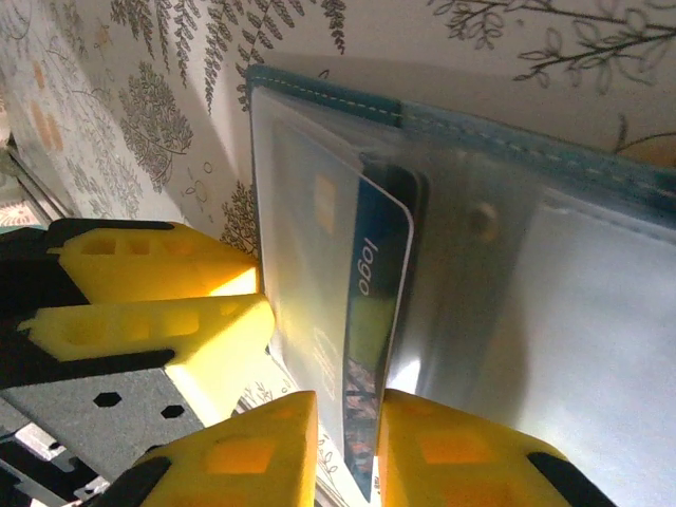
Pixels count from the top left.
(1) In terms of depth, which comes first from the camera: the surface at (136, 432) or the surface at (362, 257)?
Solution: the surface at (362, 257)
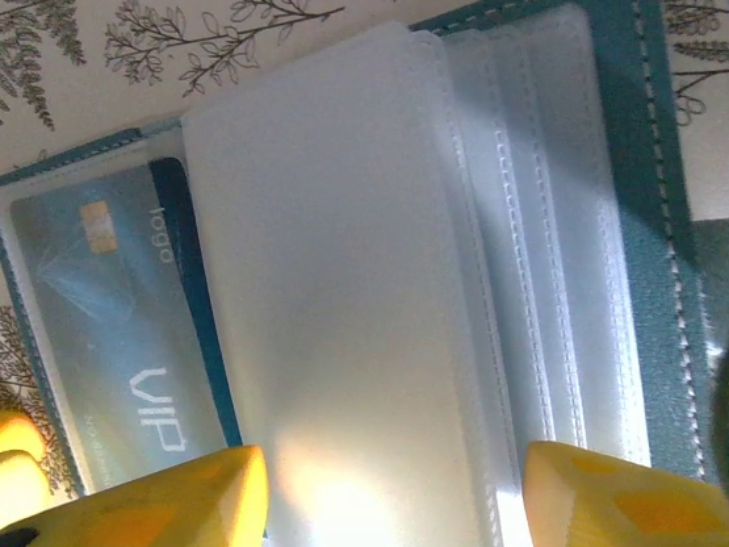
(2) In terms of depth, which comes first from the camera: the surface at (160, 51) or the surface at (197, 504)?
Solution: the surface at (197, 504)
